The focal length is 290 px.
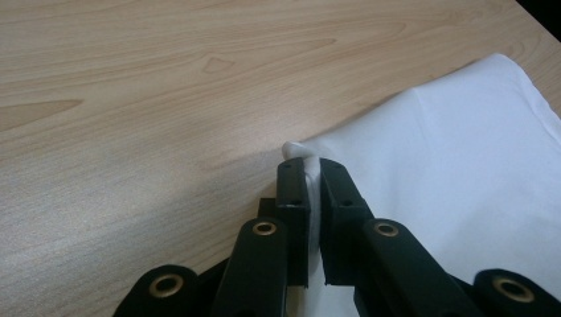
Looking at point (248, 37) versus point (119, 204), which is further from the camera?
point (248, 37)

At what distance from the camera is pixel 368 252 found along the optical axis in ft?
0.21

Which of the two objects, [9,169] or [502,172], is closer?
[9,169]

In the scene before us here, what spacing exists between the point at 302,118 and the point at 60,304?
0.14 metres

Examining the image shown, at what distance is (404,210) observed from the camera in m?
0.16

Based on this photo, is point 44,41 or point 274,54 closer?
point 44,41

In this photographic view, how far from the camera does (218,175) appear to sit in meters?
0.14

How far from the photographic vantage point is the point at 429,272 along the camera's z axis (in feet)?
0.18

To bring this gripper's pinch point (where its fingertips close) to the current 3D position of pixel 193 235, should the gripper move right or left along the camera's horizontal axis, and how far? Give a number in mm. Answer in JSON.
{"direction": "left", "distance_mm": 47}

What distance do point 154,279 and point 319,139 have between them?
0.12 meters

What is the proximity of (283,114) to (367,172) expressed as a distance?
5.9cm

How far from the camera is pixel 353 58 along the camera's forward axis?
0.22 meters

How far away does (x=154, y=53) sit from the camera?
161mm

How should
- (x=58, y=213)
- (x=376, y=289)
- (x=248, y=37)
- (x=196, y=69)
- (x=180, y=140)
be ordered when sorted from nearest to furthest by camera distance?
(x=376, y=289) → (x=58, y=213) → (x=180, y=140) → (x=196, y=69) → (x=248, y=37)

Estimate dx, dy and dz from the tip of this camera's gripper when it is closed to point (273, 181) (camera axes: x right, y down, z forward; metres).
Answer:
(-0.013, 0.004, 0.035)

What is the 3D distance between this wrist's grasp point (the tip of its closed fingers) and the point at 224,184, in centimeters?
4.5

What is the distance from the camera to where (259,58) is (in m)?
0.19

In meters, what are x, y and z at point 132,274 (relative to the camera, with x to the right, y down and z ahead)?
(-0.057, 0.044, 0.110)

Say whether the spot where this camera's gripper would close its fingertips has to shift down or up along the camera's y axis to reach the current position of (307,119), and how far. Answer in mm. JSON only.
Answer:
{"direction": "up", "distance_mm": 32}

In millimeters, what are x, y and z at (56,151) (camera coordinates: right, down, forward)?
(-95, -3, 121)

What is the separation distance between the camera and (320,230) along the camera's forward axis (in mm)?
89

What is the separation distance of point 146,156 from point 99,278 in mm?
53

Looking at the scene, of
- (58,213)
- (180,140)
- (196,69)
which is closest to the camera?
(58,213)

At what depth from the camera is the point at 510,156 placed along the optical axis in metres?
0.21

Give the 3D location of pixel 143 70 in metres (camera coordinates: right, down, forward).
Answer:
(-0.074, -0.048, 0.154)

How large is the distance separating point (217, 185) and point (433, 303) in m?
0.11

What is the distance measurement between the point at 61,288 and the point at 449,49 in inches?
13.33
